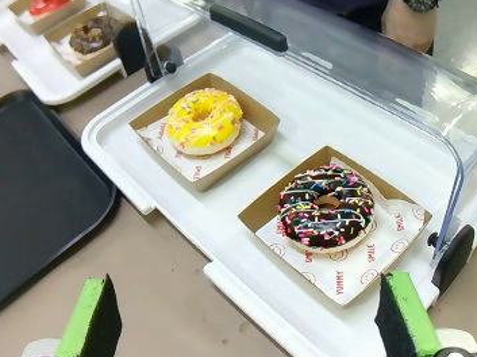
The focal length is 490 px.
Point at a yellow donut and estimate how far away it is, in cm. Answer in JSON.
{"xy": [204, 122], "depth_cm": 56.4}
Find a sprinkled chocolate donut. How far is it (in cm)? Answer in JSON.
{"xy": [327, 203], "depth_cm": 46.1}
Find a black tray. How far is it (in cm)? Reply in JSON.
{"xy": [6, 192], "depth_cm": 56.6}
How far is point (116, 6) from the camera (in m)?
0.828
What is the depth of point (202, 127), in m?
0.557
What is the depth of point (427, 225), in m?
0.453
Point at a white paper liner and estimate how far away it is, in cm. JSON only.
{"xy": [342, 273], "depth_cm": 43.2}
